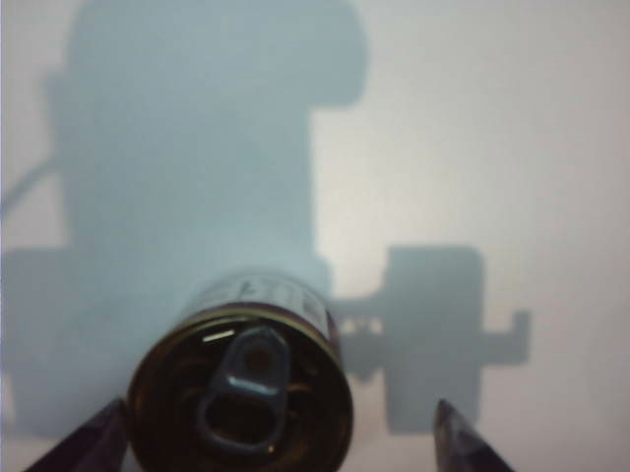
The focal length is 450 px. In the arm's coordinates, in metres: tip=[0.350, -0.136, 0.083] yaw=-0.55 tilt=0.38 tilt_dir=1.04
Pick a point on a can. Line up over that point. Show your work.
Can: pixel (241, 388)
Where the gripper would land: (282, 399)
Error right in the image ≈ -0.009 m
Error up in the image ≈ 0.004 m
Image right, in the arm's axes = (cos(yaw), sin(yaw)) = (cos(-0.55), sin(-0.55)) = (0.853, -0.523)
Image up, in the arm's axes = (-sin(yaw), cos(yaw)) = (0.523, 0.853)
Move = error right · image right + error up · image up = -0.009 · (0.853, -0.523) + 0.004 · (0.523, 0.853) = (-0.006, 0.008) m
New position = tip + move = (0.350, -0.136) + (-0.006, 0.008) = (0.344, -0.128) m
Distance to move = √((-0.006)² + 0.008²) = 0.010 m
Already lined up (within 0.02 m)? 0.010 < 0.02, so yes
